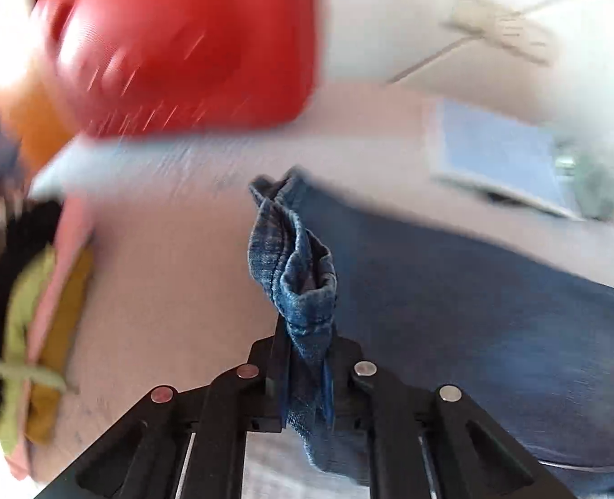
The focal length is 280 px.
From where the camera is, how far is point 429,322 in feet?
0.61

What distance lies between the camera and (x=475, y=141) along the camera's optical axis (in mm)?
309

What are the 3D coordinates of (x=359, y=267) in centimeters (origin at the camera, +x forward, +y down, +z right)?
(21.7, 1.4, 4.1)

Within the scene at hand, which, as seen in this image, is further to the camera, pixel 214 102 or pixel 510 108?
pixel 510 108

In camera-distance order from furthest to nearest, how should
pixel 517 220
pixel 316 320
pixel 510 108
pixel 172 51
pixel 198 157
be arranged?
1. pixel 510 108
2. pixel 198 157
3. pixel 517 220
4. pixel 172 51
5. pixel 316 320

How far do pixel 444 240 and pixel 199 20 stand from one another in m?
0.30

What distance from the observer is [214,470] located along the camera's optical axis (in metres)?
0.04

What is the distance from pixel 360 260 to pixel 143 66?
289 millimetres

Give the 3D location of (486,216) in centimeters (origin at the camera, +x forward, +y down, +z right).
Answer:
(26.0, -3.5, 19.6)

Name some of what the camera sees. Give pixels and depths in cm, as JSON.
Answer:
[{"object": "jeans", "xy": [465, 301], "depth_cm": 19.4}, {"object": "bed", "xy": [162, 265], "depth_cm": 23.7}]

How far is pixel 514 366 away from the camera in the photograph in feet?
0.52

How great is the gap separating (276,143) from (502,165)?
0.29 meters

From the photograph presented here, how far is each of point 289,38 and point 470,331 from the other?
0.31m

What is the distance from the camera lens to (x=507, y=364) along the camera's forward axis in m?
0.16

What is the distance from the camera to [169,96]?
0.805ft

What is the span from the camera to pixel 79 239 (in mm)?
192

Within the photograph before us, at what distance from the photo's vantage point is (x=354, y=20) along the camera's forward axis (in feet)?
1.35

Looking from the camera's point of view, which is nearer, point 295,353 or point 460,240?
point 295,353
